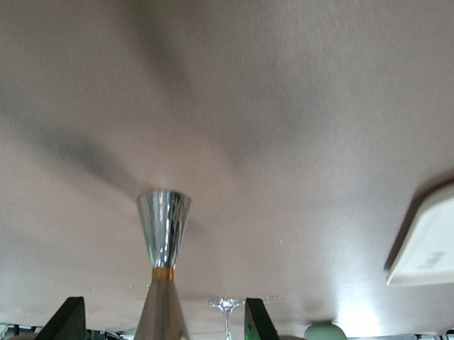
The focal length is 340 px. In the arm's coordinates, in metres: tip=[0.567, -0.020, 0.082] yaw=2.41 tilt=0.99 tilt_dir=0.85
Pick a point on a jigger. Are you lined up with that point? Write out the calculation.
Jigger: at (161, 288)
Going straight down, the gripper lands at: (163, 171)
Offset right in the image ≈ -0.004 m
Offset up in the image ≈ -0.042 m
Image right, in the arm's axes = (cos(yaw), sin(yaw)) = (cos(2.41), sin(2.41)) = (-0.744, 0.668)
Image up, in the arm's axes = (-sin(yaw), cos(yaw)) = (-0.668, -0.744)
Move = offset right × image right + offset up × image up = -0.004 × (-0.744, 0.668) + (-0.042) × (-0.668, -0.744) = (0.031, 0.029) m
Goal = tip + move = (0.567, -0.020) + (0.031, 0.029) = (0.598, 0.009) m
Distance to move = √(0.031² + 0.029²) = 0.042 m
Lined up (within 0.02 m)? 0.042 ≥ 0.02, so no
